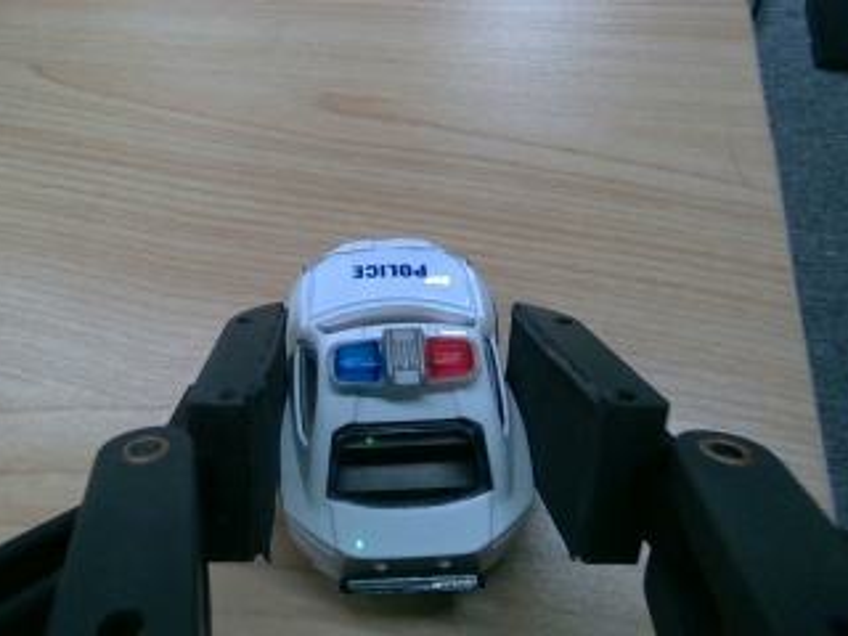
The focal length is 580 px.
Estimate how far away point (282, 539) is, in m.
0.108
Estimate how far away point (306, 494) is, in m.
0.078
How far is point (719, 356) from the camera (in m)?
0.121
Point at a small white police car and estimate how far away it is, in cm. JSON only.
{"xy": [406, 473], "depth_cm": 7.8}
